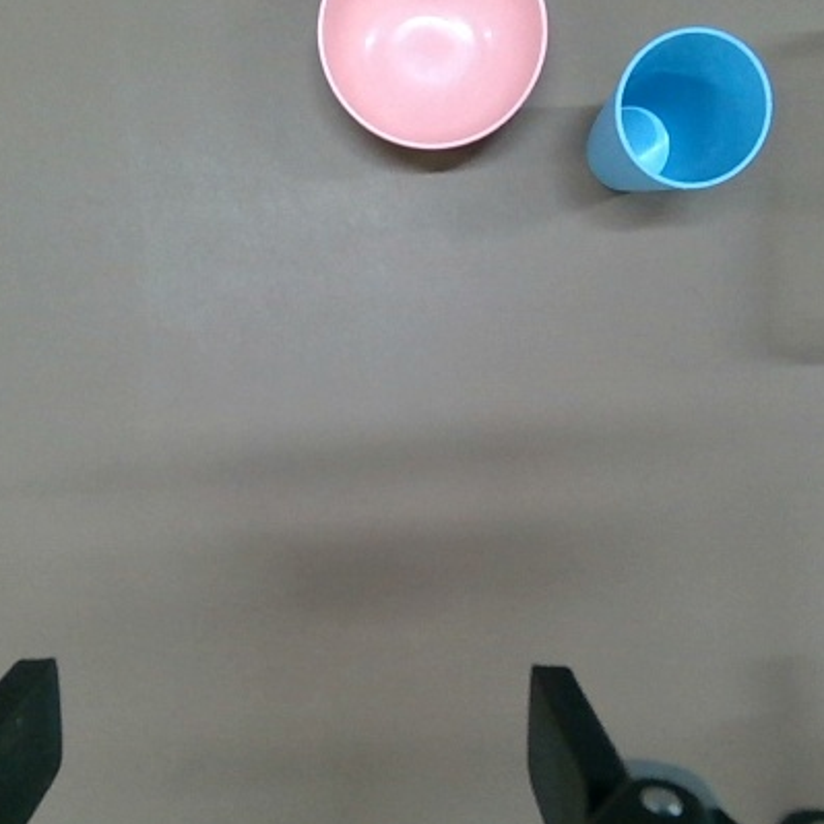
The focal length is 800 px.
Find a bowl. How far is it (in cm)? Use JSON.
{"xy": [434, 7], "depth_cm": 50.2}
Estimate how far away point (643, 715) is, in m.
0.56
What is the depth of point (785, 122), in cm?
52.4
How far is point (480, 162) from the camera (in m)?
0.53
